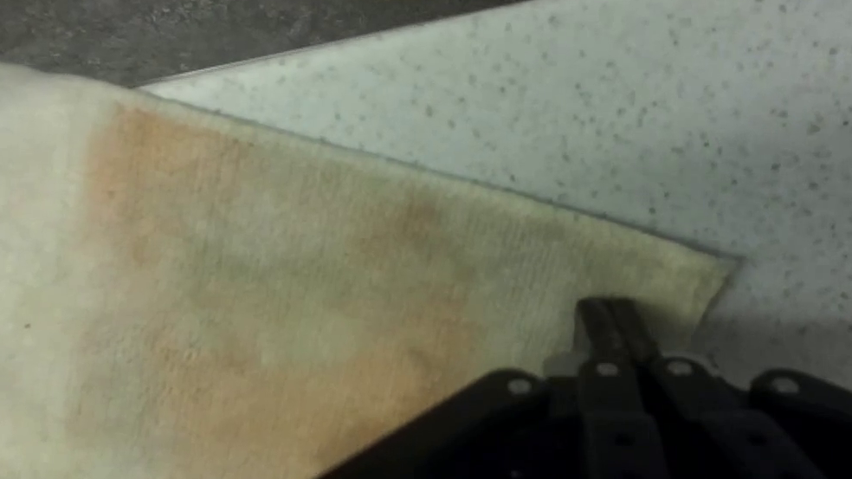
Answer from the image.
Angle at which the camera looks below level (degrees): 74 deg
